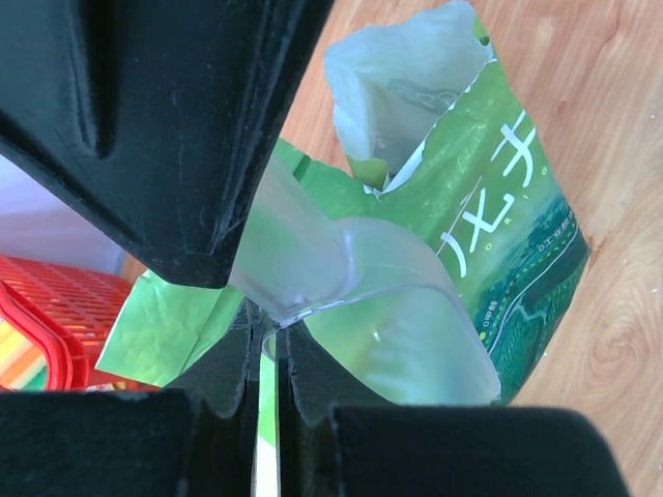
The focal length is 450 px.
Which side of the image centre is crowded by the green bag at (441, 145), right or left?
Right.
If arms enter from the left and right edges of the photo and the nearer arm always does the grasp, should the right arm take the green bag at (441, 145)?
Yes.
